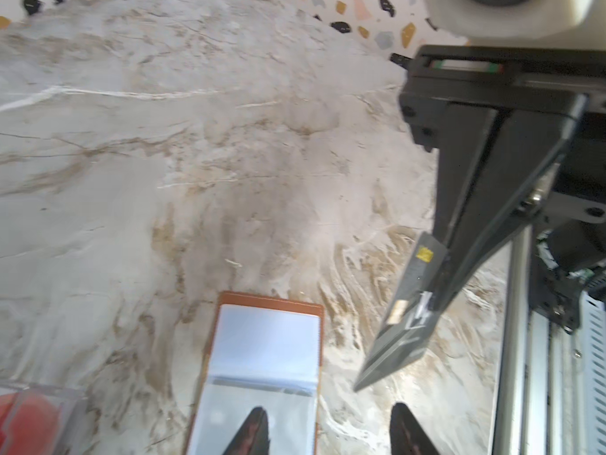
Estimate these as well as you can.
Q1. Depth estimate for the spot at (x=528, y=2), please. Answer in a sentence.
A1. In camera coordinates, the spot at (x=528, y=2) has a depth of 7.3 centimeters.

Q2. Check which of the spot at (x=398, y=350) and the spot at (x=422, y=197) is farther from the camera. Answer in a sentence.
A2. Between the spot at (x=422, y=197) and the spot at (x=398, y=350), the one that lies farther from the camera is the spot at (x=422, y=197).

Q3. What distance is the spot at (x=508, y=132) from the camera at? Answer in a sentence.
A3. From the lens, the spot at (x=508, y=132) is about 11.1 centimeters away.

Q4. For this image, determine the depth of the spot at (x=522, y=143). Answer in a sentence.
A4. The image puts the spot at (x=522, y=143) at a depth of 10.7 centimeters.

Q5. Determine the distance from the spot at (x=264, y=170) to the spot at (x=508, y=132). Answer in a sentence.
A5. The spot at (x=508, y=132) lies at a distance from the spot at (x=264, y=170) of about 30.3 centimeters.

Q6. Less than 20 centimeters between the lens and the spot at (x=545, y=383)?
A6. No

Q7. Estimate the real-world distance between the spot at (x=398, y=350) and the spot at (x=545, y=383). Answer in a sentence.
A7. The spot at (x=545, y=383) lies at a distance from the spot at (x=398, y=350) of about 32.4 centimeters.

